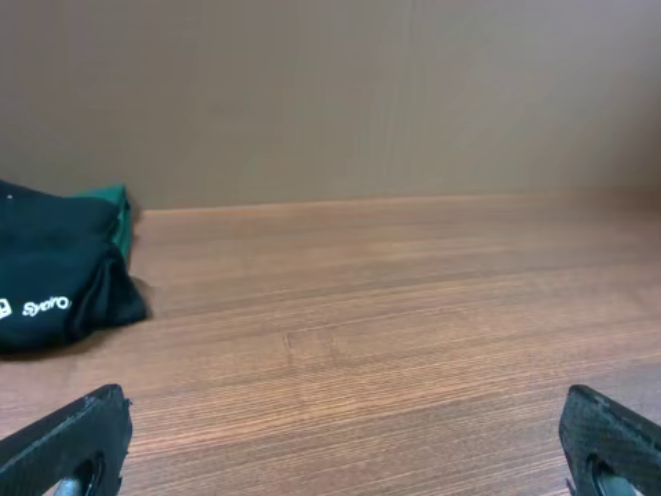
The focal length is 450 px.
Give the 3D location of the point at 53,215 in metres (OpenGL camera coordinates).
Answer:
(-0.270, 0.032, -0.446)

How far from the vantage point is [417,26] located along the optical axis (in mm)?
543

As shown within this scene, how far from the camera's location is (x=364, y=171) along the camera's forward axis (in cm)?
63.1

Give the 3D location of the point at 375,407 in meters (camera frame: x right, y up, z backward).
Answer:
(0.032, -0.114, -0.318)

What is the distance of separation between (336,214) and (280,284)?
7.13 inches

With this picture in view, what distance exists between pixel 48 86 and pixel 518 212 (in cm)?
60.6

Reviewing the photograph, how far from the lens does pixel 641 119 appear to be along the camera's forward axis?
69.7cm

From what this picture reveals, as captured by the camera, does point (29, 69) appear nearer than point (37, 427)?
No

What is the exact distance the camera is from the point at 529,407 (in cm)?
32.3

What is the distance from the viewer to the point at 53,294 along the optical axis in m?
0.354

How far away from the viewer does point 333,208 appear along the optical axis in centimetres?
61.7

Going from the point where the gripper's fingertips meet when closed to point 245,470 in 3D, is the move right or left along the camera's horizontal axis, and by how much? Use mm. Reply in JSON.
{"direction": "left", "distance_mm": 55}

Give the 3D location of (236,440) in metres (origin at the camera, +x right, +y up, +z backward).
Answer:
(-0.061, -0.124, -0.291)

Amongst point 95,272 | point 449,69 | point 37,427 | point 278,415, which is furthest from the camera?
point 449,69

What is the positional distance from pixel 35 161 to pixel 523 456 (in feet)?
1.896

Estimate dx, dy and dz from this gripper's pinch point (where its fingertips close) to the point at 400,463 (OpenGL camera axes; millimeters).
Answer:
(41, -103, -185)

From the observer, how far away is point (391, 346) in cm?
37.7

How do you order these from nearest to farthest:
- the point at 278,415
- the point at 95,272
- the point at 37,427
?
the point at 37,427 < the point at 278,415 < the point at 95,272

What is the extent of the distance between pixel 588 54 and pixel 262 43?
0.457 m

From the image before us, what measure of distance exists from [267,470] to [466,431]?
0.444 ft

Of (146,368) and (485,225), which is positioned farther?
(485,225)

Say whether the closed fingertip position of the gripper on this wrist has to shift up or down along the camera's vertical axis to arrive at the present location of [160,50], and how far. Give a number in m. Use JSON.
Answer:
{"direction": "up", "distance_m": 0.251}

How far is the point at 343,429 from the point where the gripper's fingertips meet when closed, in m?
0.225

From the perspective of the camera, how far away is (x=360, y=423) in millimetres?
306

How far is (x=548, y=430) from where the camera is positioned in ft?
1.002

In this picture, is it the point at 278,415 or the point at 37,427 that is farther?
the point at 278,415

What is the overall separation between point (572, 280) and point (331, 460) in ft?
1.147
